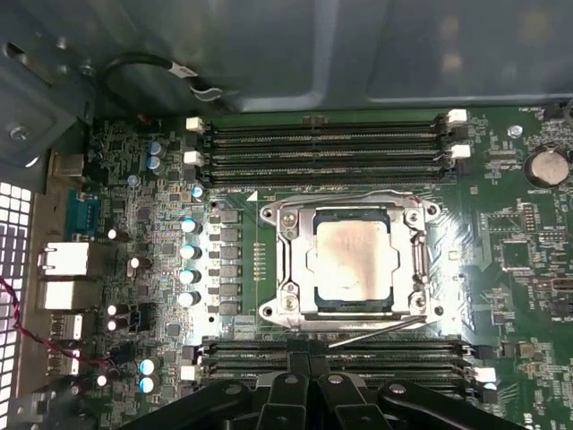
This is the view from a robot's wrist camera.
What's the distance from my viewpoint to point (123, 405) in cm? 20 centimetres
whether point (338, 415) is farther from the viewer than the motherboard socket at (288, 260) nope
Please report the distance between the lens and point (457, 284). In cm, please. 20 centimetres
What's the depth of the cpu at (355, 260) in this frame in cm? 20 centimetres
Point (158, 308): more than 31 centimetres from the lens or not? nope
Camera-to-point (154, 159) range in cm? 21 centimetres
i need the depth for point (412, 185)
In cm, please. 21 centimetres
